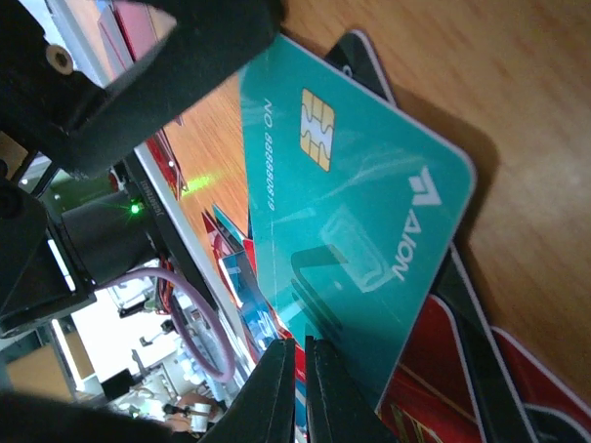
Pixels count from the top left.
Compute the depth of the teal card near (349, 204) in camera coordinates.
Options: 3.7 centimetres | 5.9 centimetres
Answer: 5.9 centimetres
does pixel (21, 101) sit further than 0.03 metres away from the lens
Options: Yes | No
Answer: Yes
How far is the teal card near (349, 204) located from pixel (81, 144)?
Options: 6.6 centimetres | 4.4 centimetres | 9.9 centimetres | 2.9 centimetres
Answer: 6.6 centimetres
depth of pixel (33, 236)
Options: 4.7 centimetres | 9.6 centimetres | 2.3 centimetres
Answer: 9.6 centimetres
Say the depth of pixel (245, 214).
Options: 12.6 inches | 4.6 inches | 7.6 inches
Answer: 4.6 inches
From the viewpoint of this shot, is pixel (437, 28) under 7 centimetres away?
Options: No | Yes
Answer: Yes
